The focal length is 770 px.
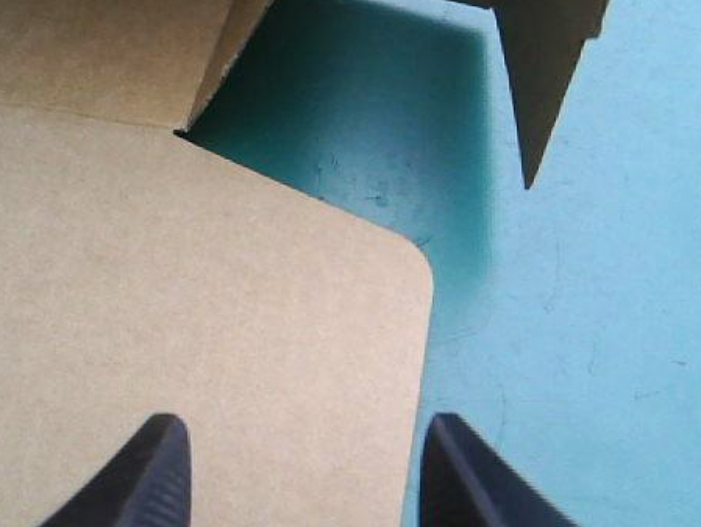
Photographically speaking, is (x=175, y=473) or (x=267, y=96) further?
(x=267, y=96)

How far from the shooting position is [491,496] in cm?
9.4

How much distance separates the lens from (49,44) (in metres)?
0.29

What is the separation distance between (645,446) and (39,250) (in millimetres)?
203

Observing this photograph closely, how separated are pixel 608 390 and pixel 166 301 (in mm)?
145

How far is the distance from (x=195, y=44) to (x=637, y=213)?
0.17 m

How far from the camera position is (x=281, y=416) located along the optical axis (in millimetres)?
234

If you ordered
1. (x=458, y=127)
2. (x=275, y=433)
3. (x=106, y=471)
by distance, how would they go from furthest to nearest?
(x=458, y=127) > (x=275, y=433) > (x=106, y=471)

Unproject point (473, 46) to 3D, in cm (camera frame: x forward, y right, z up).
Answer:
(31.3, 4.9, 8.6)

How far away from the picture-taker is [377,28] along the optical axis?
1.033 ft

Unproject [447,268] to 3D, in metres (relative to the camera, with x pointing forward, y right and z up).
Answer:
(0.271, 0.033, -0.002)

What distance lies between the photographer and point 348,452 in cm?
23.2

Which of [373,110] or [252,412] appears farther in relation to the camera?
[373,110]

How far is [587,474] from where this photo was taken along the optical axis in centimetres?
24.2

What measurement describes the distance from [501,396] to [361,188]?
8.7 centimetres

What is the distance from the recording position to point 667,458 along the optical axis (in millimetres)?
246

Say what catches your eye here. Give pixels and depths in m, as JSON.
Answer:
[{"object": "bare teal-green cover", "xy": [670, 241], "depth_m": 0.280}, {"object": "box", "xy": [28, 285], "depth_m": 0.246}]

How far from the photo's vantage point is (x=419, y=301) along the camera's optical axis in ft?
0.85
